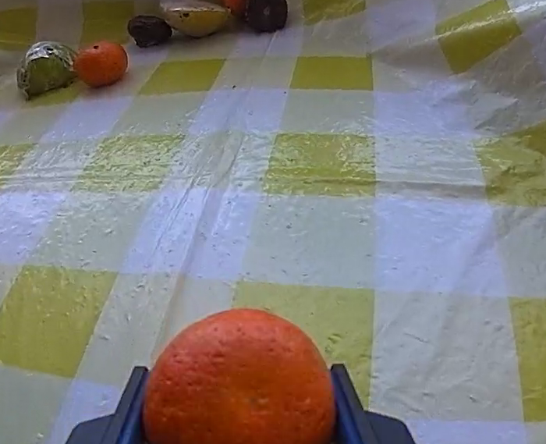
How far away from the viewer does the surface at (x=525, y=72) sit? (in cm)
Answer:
~24.9 centimetres.
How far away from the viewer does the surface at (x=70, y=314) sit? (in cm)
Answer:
~19.5 centimetres.
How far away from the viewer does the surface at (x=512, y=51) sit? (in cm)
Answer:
~25.5 centimetres.
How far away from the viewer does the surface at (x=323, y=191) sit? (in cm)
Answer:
~23.8 centimetres.
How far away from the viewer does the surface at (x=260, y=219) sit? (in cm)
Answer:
~22.7 centimetres.
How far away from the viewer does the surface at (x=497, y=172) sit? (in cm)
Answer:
~23.4 centimetres.
